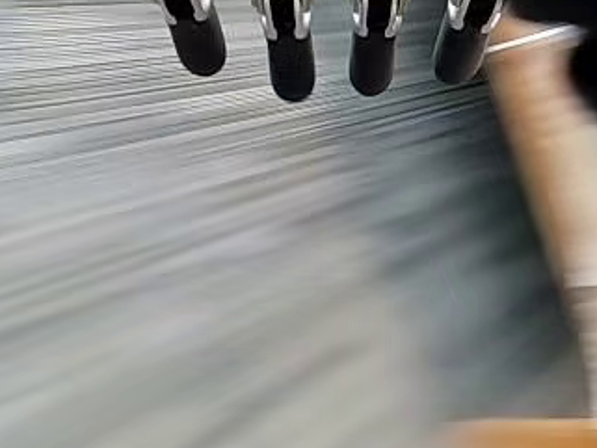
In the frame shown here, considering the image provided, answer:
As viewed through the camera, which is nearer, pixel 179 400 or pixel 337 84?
pixel 179 400

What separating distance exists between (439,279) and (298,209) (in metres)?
0.252

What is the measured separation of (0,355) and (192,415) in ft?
0.616

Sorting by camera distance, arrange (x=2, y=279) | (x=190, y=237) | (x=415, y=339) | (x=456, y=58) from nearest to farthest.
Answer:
(x=456, y=58) < (x=2, y=279) < (x=190, y=237) < (x=415, y=339)

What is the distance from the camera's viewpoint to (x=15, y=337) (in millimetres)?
528

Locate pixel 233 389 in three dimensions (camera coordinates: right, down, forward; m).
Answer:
(-0.068, 0.175, 0.632)

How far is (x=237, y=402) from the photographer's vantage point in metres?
0.630

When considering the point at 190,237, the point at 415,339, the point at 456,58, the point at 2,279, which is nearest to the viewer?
the point at 456,58

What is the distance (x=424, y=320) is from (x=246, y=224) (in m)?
0.297

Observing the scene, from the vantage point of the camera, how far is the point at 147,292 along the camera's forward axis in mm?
604

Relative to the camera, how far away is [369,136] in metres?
0.825

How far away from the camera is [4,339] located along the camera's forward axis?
52.3cm

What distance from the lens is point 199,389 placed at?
0.611 meters

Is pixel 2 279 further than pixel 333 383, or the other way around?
pixel 333 383

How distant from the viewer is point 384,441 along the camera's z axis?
28.56 inches

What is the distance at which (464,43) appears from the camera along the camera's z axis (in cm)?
14.2

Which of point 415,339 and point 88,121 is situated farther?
point 415,339

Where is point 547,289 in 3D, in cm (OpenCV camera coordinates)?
(42.5, 11.1, 97.7)

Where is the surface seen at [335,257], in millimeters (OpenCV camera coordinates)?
(49, 43, 749)

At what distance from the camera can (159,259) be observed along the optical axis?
0.619 metres

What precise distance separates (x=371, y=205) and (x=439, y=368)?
0.243 meters

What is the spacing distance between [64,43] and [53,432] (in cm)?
38.0

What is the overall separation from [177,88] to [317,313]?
31.7 centimetres
